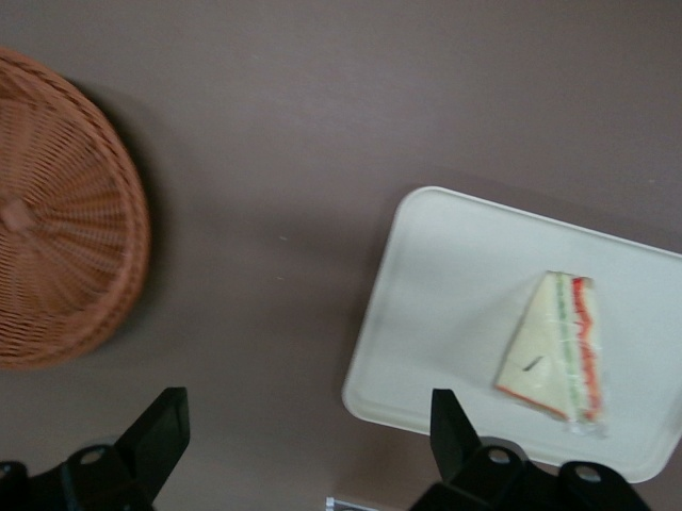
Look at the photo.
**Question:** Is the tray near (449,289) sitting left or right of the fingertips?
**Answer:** It's right for the tray near (449,289).

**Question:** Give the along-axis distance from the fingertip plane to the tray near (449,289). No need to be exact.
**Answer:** About 26 centimeters.

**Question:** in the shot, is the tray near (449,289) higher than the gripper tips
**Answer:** Yes.

